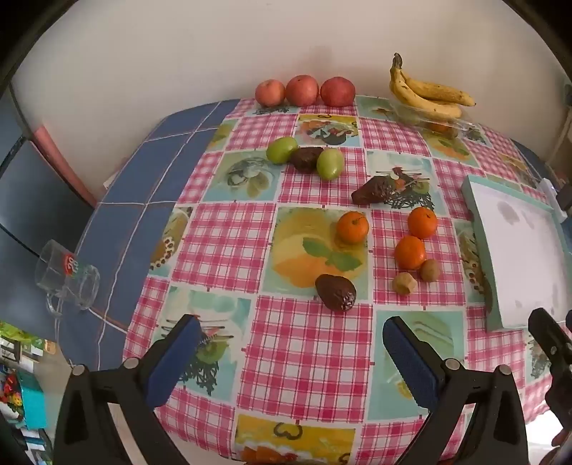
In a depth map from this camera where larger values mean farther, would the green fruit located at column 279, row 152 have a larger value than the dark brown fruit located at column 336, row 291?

Yes

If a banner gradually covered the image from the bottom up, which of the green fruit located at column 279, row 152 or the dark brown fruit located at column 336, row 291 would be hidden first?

The dark brown fruit

